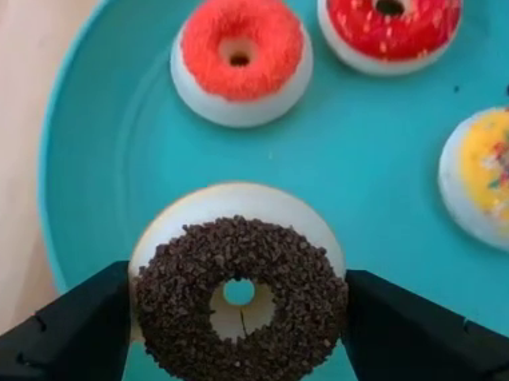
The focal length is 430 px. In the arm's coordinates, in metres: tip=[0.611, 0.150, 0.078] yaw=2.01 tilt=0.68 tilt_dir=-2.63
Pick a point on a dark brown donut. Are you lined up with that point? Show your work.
Dark brown donut: at (233, 249)
Where the gripper would land if it went straight down: (240, 282)
Gap right in the picture ≈ -0.002 m
Gap up in the picture ≈ 0.003 m
Picture right, in the arm's axes = (cos(yaw), sin(yaw)) = (cos(2.01), sin(2.01)) = (-0.425, 0.905)
Picture up, in the arm's axes = (-sin(yaw), cos(yaw)) = (-0.905, -0.425)
Move = gap right × picture right + gap up × picture up = -0.002 × (-0.425, 0.905) + 0.003 × (-0.905, -0.425) = (-0.002, -0.003) m
New position = tip + move = (0.611, 0.150) + (-0.002, -0.003) = (0.609, 0.147) m
Length of the move = √((-0.002)² + (-0.003)²) = 0.004 m
Lined up (within 0.02 m)? 0.004 < 0.02, so yes
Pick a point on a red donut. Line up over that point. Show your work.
Red donut: at (393, 0)
Where the gripper would land if it went straight down: (240, 282)
Gap right in the picture ≈ 0.059 m
Gap up in the picture ≈ 0.103 m
Picture right, in the arm's axes = (cos(yaw), sin(yaw)) = (cos(2.01), sin(2.01)) = (-0.425, 0.905)
Picture up, in the arm's axes = (-sin(yaw), cos(yaw)) = (-0.905, -0.425)
Move = gap right × picture right + gap up × picture up = 0.059 × (-0.425, 0.905) + 0.103 × (-0.905, -0.425) = (-0.118, 0.010) m
New position = tip + move = (0.611, 0.150) + (-0.118, 0.010) = (0.493, 0.160) m
Length of the move = √((-0.118)² + 0.010²) = 0.118 m
Already lined up (within 0.02 m)? 0.118 ≥ 0.02, so no
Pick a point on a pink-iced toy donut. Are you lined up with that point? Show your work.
Pink-iced toy donut: at (242, 47)
Where the gripper would land if it went straight down: (240, 282)
Gap right in the picture ≈ 0.003 m
Gap up in the picture ≈ 0.085 m
Picture right, in the arm's axes = (cos(yaw), sin(yaw)) = (cos(2.01), sin(2.01)) = (-0.425, 0.905)
Picture up, in the arm's axes = (-sin(yaw), cos(yaw)) = (-0.905, -0.425)
Move = gap right × picture right + gap up × picture up = 0.003 × (-0.425, 0.905) + 0.085 × (-0.905, -0.425) = (-0.078, -0.033) m
New position = tip + move = (0.611, 0.150) + (-0.078, -0.033) = (0.533, 0.117) m
Length of the move = √((-0.078)² + (-0.033)²) = 0.085 m
Lined up (within 0.02 m)? 0.085 ≥ 0.02, so no
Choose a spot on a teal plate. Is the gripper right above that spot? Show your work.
Teal plate: at (346, 154)
Where the gripper would land if it went straight down: (240, 282)
Gap right in the picture ≈ 0.040 m
Gap up in the picture ≈ 0.051 m
Picture right, in the arm's axes = (cos(yaw), sin(yaw)) = (cos(2.01), sin(2.01)) = (-0.425, 0.905)
Picture up, in the arm's axes = (-sin(yaw), cos(yaw)) = (-0.905, -0.425)
Move = gap right × picture right + gap up × picture up = 0.040 × (-0.425, 0.905) + 0.051 × (-0.905, -0.425) = (-0.063, 0.015) m
New position = tip + move = (0.611, 0.150) + (-0.063, 0.015) = (0.548, 0.165) m
Length of the move = √((-0.063)² + 0.015²) = 0.065 m
Lined up (within 0.02 m)? 0.065 ≥ 0.02, so no
